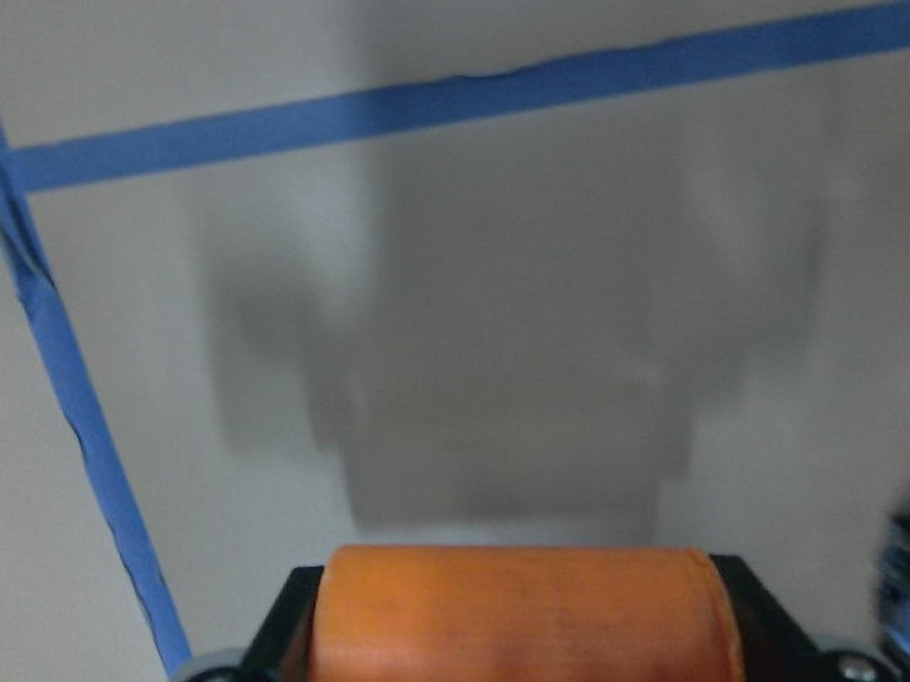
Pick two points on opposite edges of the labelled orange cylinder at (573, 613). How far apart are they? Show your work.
True size ≈ 7.9 cm
Edge pixels: (314, 613), (732, 613)
Size in pixels = 732 - 314 = 418 px
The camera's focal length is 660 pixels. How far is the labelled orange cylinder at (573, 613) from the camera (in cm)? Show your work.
Distance from the camera = focal length * true size / size in pixels = 660 * 7.9 / 418 = 12.5 cm
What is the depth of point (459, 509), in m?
0.18
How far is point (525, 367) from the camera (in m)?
0.17
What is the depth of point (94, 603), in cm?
18.9
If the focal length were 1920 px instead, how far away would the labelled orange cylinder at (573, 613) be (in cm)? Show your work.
Distance from the camera = focal length * true size / size in pixels = 1920 * 7.9 / 418 = 36.3 cm
